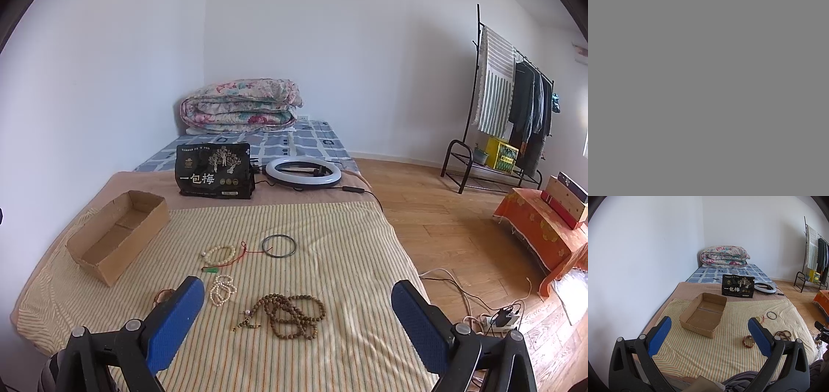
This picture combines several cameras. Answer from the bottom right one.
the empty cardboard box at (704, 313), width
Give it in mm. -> 183
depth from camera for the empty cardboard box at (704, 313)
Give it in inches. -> 19.6
